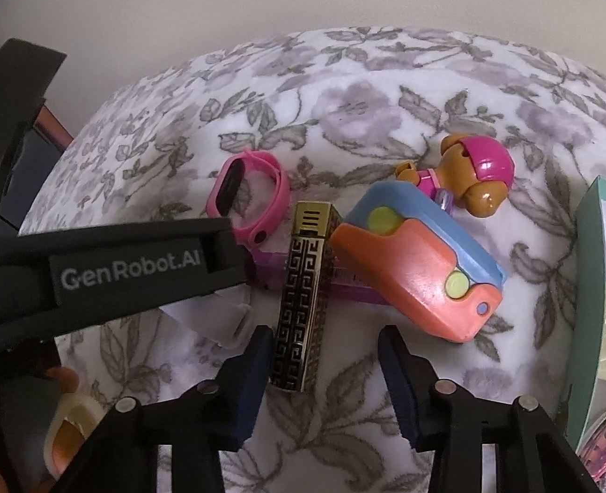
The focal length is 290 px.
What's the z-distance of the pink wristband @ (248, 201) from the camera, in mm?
185mm
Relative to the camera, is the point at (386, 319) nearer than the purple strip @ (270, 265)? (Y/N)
Y
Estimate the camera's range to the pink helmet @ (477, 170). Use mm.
107mm
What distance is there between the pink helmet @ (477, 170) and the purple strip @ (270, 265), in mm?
110mm
